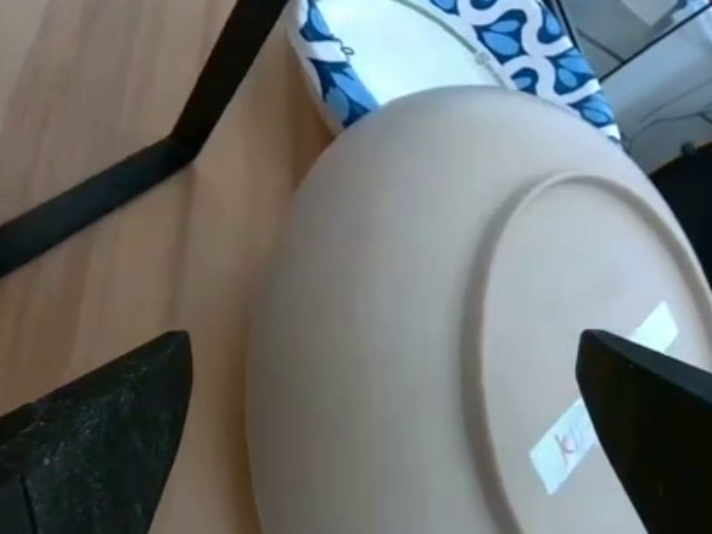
(1) depth check: the point at (354, 154) beyond the point at (648, 338)?
Solution: No
(2) Looking at this photo, what's the depth of the point at (669, 119), in cm?
Solution: 258.3 centimetres
(3) Is the point at (579, 14) set back farther from the camera than the point at (537, 216)?
Solution: Yes
